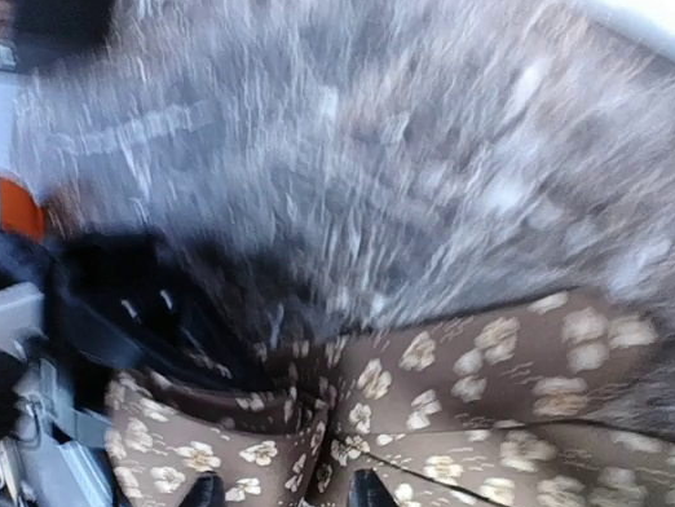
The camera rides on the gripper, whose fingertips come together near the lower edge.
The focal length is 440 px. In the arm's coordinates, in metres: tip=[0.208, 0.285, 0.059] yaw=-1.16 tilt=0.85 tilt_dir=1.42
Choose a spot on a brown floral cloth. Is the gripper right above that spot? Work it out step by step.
Brown floral cloth: at (462, 408)
Going straight down, the gripper lands at: (399, 426)
Error right in the image ≈ 0.020 m
Error up in the image ≈ 0.011 m
Image right, in the arm's axes = (cos(yaw), sin(yaw)) = (cos(-1.16), sin(-1.16)) = (0.399, -0.917)
Image up, in the arm's axes = (-sin(yaw), cos(yaw)) = (0.917, 0.399)
Move = error right × image right + error up × image up = 0.020 × (0.399, -0.917) + 0.011 × (0.917, 0.399) = (0.018, -0.014) m
New position = tip + move = (0.208, 0.285) + (0.018, -0.014) = (0.226, 0.271) m
Length of the move = √(0.018² + (-0.014)²) = 0.023 m
Lined up (within 0.02 m)? 0.023 ≥ 0.02, so no
